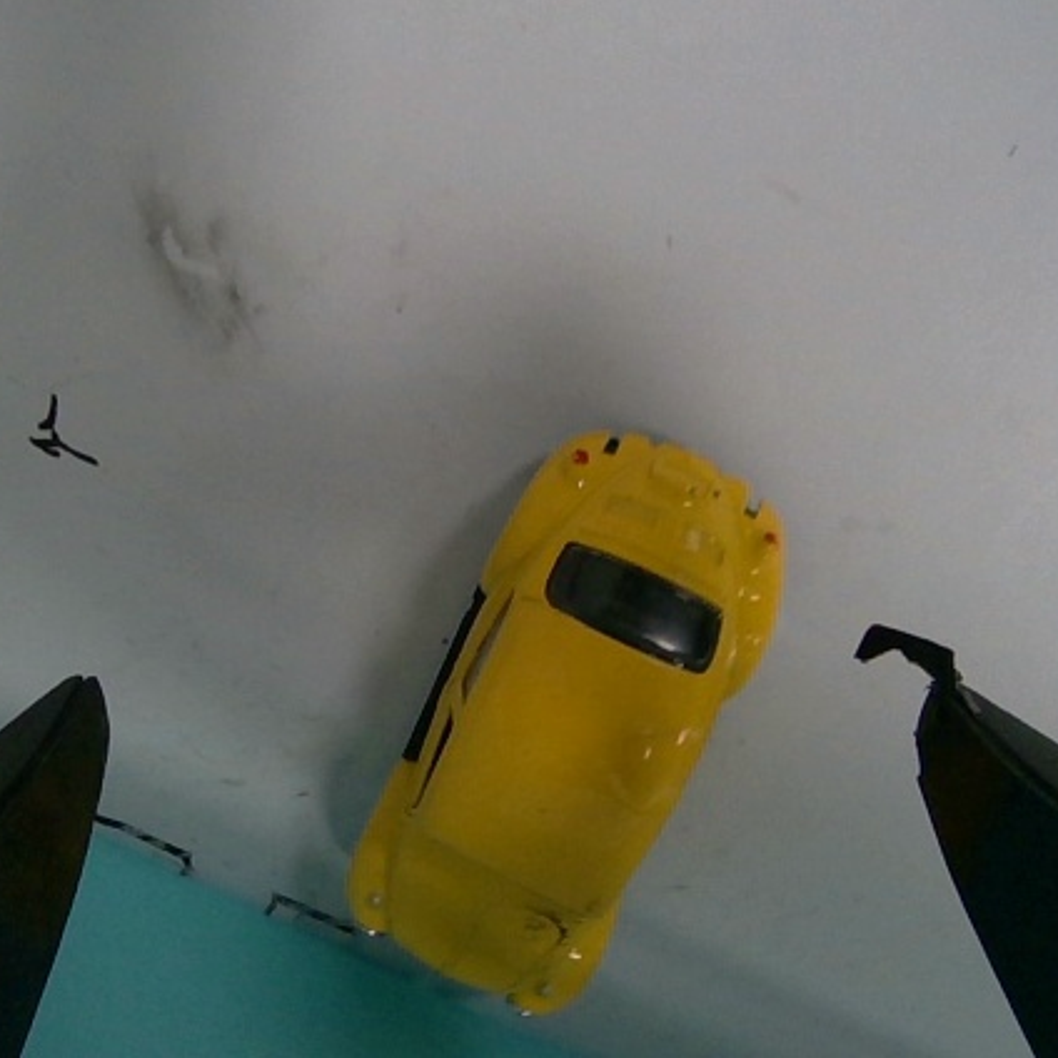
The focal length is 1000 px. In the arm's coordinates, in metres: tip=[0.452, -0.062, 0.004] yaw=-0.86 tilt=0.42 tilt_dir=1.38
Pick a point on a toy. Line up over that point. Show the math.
Toy: at (620, 620)
Going straight down, the gripper lands at: (550, 549)
Gap right in the image ≈ 0.012 m
Gap up in the image ≈ -0.008 m
Image right, in the arm's axes = (cos(yaw), sin(yaw)) = (cos(-0.86), sin(-0.86)) = (0.652, -0.758)
Image up, in the arm's axes = (-sin(yaw), cos(yaw)) = (0.758, 0.652)
Move = gap right × image right + gap up × image up = 0.012 × (0.652, -0.758) + (-0.008) × (0.758, 0.652) = (0.002, -0.014) m
Target = tip + move = (0.452, -0.062) + (0.002, -0.014) = (0.454, -0.076) m
Length of the move = √(0.002² + (-0.014)²) = 0.014 m
Already lined up (within 0.02 m)? 0.014 < 0.02, so yes
